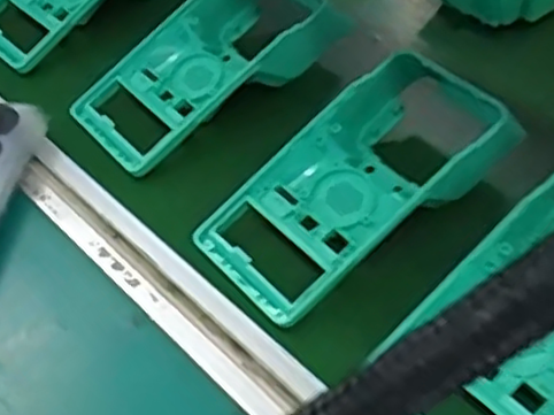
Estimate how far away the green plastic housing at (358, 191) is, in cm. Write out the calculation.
Edges: (243, 293), (468, 81)
Physical size ≈ 17.4 cm
Size in the image = √((468 - 243)² + (293 - 81)²) = 309 px
Focal length ≈ 760 px
Depth = focal length · physical size / size in the image = 760 · 17.4 / 309 = 42.8 cm
